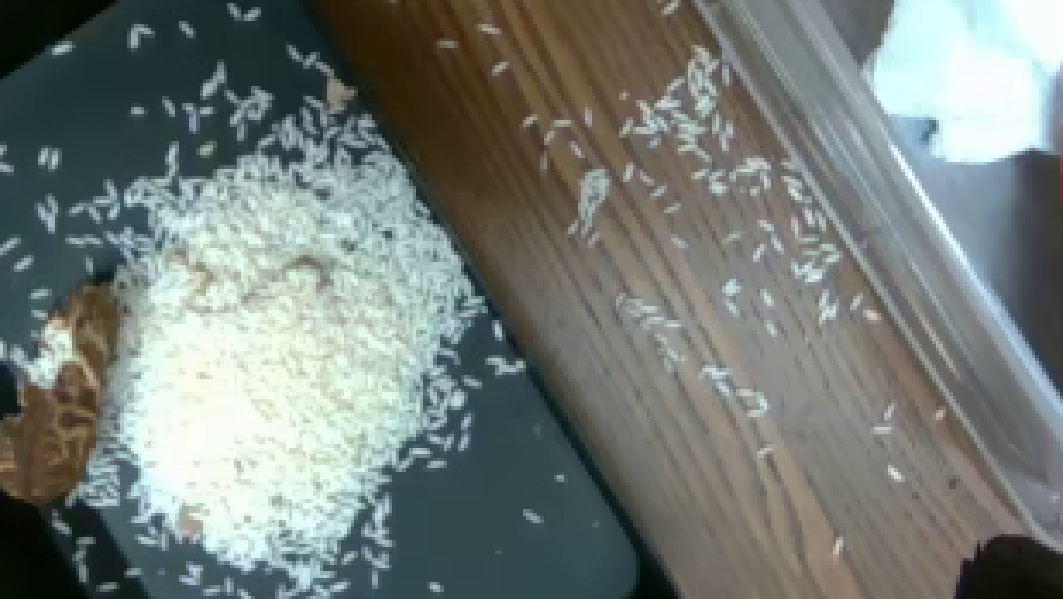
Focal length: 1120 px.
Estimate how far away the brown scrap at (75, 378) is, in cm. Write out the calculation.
Real size ~ 6.7 cm
Opposite edges: (17, 496), (115, 299)
Size in pixels = sqrt((115 - 17)**2 + (496 - 299)**2) = 220 px
Distance = focal length * real size / size in pixels = 1120 * 6.7 / 220 = 34.1 cm
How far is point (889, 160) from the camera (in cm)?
26.5
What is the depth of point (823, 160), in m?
0.341
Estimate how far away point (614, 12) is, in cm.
34.5
